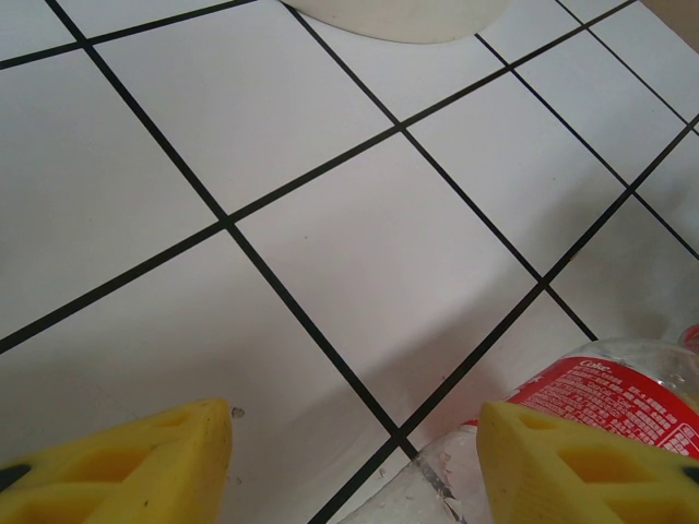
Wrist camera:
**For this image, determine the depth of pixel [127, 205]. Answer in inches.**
6.1 in

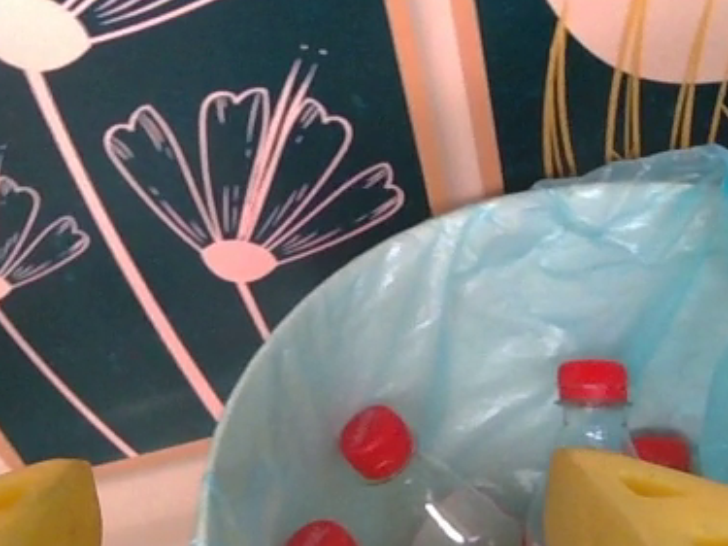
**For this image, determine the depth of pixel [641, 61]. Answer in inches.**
16.1 in

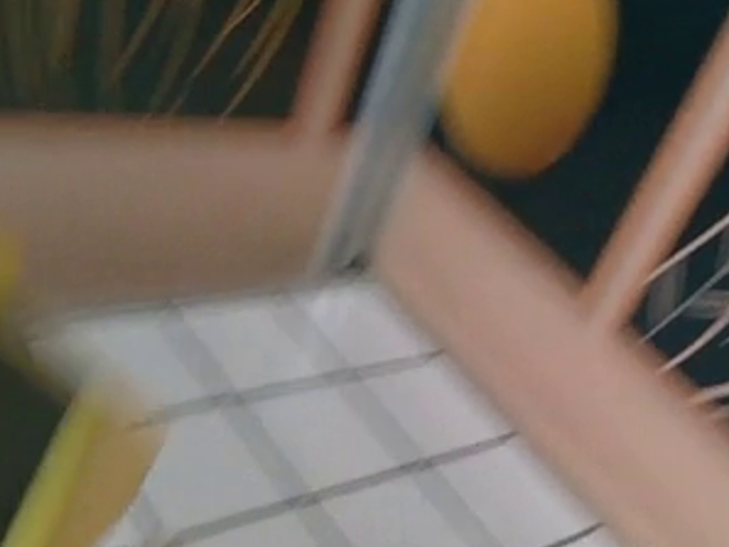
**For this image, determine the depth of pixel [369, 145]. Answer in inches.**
34.1 in

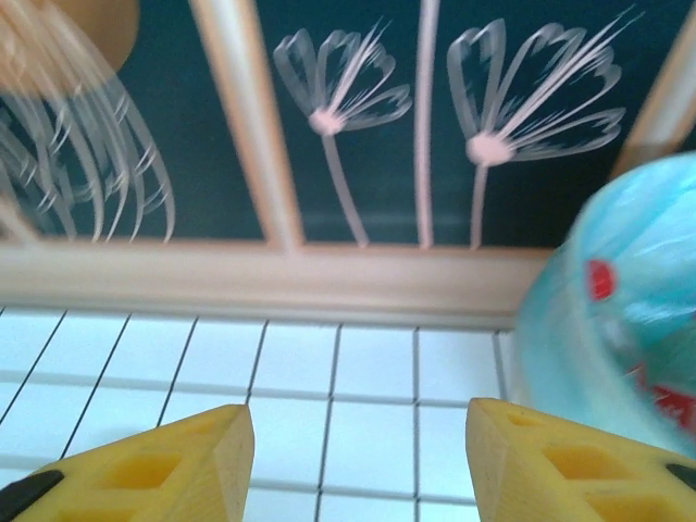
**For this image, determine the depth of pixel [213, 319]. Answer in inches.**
23.3 in

